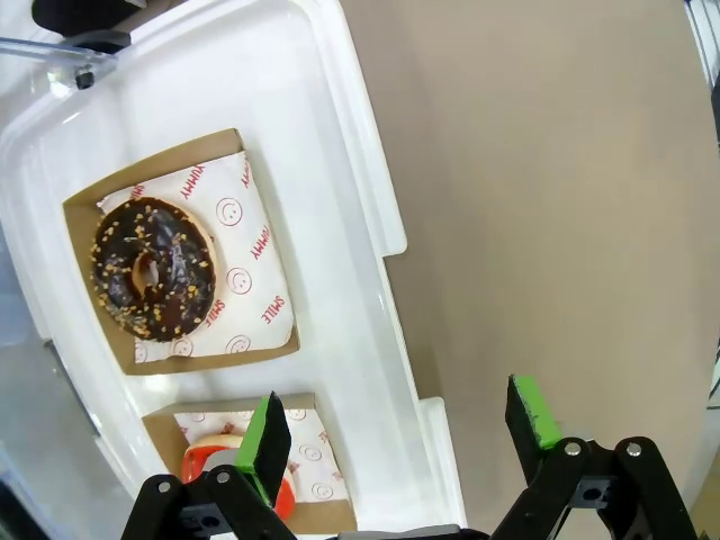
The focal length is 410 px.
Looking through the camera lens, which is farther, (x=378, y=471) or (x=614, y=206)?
(x=378, y=471)

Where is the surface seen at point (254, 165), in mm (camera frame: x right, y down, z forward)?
(-61, -64, 229)

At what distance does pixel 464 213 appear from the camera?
0.236 metres

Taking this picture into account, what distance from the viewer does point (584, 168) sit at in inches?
8.72

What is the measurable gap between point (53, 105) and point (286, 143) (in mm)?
185

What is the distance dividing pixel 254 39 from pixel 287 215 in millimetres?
108

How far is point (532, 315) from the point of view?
0.822ft

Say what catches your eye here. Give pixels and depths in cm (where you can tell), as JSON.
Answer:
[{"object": "red donut", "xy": [192, 462]}, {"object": "bare table", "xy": [540, 203], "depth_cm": 23.0}]

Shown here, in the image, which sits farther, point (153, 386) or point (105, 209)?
point (153, 386)

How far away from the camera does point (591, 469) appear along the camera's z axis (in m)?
0.090

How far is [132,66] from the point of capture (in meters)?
0.209

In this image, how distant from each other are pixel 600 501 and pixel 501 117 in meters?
0.204

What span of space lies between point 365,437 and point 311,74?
23.9 centimetres

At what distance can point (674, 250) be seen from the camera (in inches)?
9.02

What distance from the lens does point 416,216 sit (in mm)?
239

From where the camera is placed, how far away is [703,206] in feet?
0.714

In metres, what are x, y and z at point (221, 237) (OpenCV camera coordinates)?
(-0.086, -0.023, 0.243)

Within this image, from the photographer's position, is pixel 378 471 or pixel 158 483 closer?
pixel 158 483
